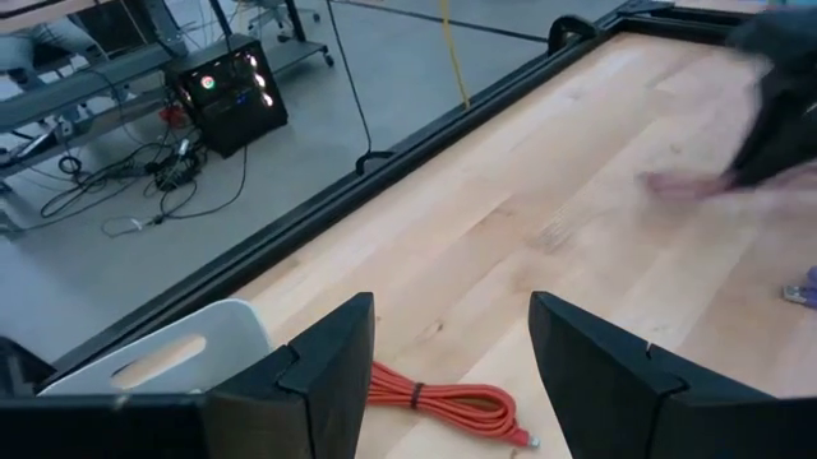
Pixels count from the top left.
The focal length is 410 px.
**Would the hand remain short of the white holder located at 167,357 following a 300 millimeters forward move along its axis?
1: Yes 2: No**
2

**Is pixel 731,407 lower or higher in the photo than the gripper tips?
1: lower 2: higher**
1

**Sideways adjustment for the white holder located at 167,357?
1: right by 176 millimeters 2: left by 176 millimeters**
2

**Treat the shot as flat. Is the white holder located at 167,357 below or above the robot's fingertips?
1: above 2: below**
2

